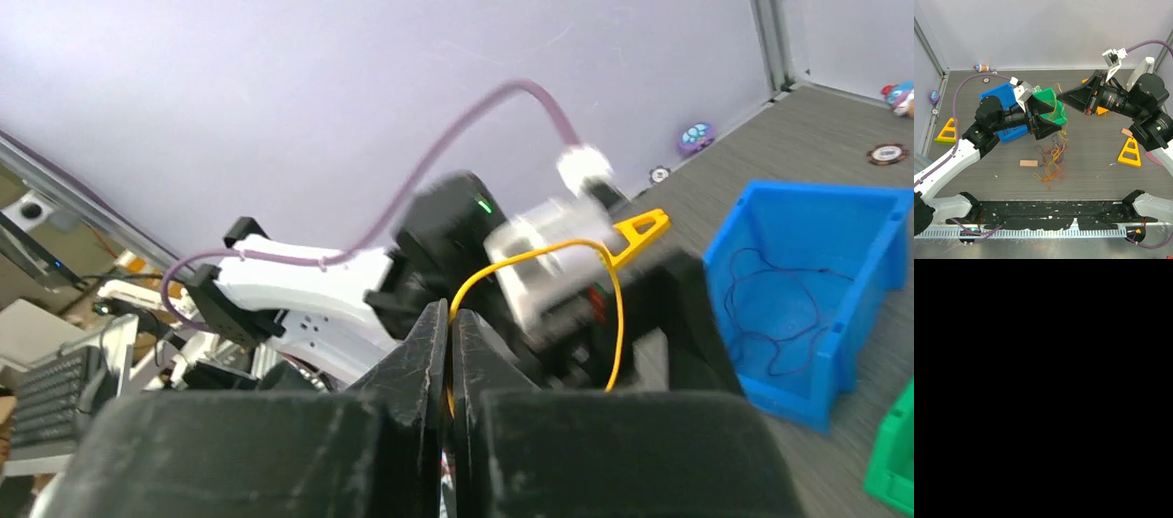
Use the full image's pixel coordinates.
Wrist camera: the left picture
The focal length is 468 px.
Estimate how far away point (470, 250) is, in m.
0.285
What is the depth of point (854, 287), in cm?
42.1
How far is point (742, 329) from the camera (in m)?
0.565
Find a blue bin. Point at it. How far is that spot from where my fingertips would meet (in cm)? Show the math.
Where the fingertips would meet: at (450, 313), depth: about 14.9 cm
Blue bin: at (808, 271), depth: about 56.3 cm
Ahead = object depth - fingertip depth = 56.3 - 14.9 = 41.4 cm
Right of the fingertips: about 42.9 cm
Down from the fingertips: about -0.4 cm
Distance = sqrt(ahead^2 + right^2 + down^2) = sqrt(41.4^2 + 42.9^2 + (-0.4)^2) = 59.6 cm
